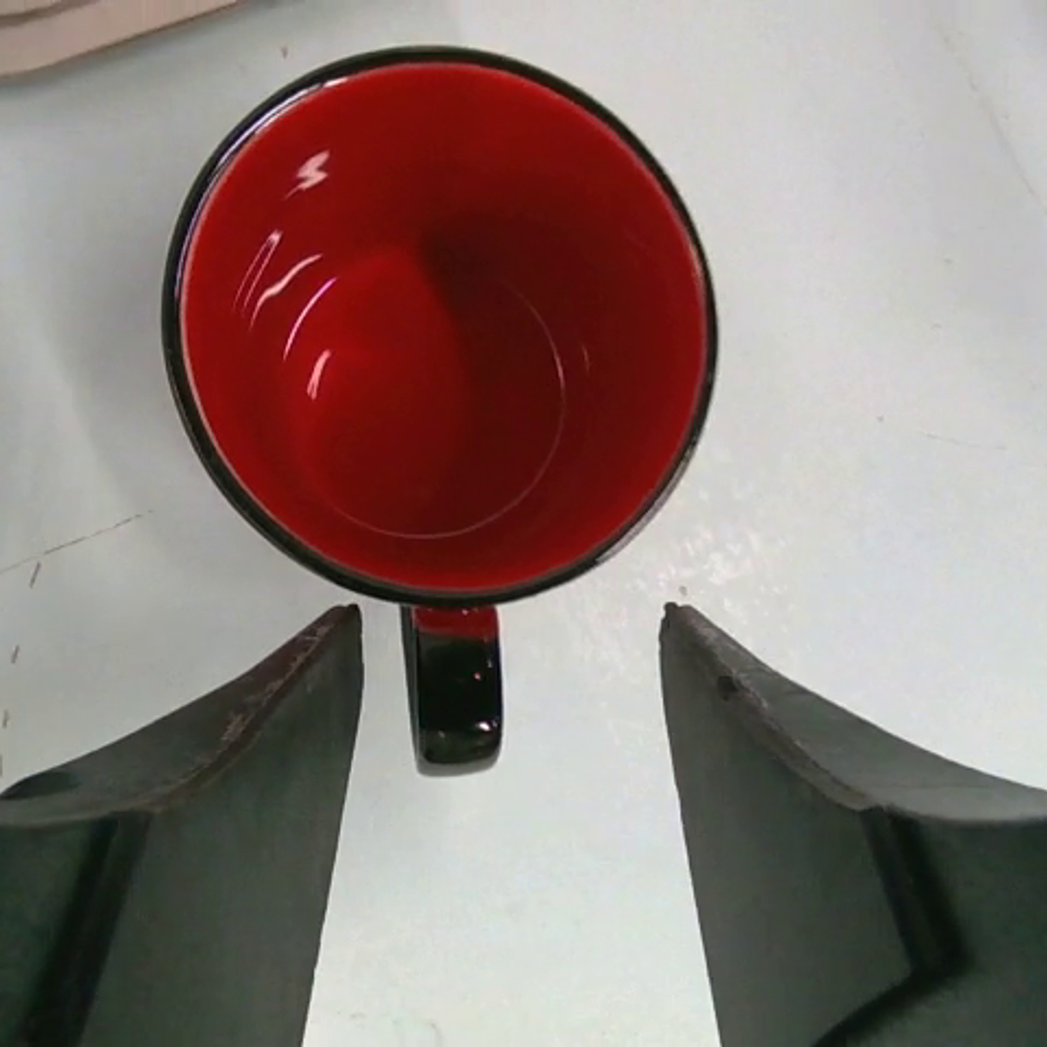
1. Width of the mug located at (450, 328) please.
8.8 cm or so.
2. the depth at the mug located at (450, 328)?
About 19.9 cm from the camera.
